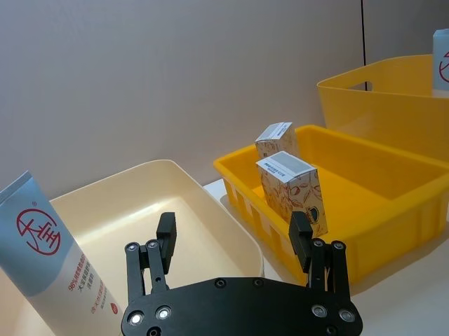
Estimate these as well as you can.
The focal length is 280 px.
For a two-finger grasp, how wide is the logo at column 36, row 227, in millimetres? 37 mm
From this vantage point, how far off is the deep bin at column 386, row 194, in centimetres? 33.8 cm
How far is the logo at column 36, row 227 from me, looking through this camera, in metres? 0.199 m
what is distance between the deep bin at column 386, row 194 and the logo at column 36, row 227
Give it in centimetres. 36.4 cm
